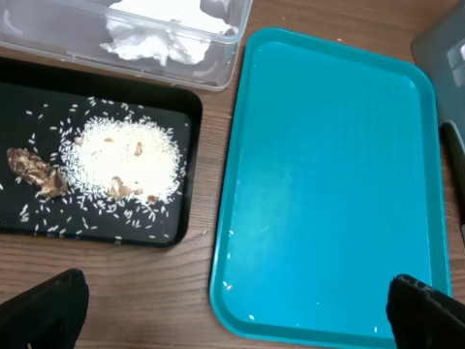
from the fingertips, is the black tray @ (17, 86) under 0.2 m away
A: Yes B: No
Answer: B
How far should the hand move laterally to line up with the teal tray @ (331, 212)?
A: right: 0.119 m B: left: 0.119 m
Answer: A
Distance from the jaw tips to the teal tray @ (331, 212) along the approach axis?
A: 0.272 m B: 0.124 m
Answer: A
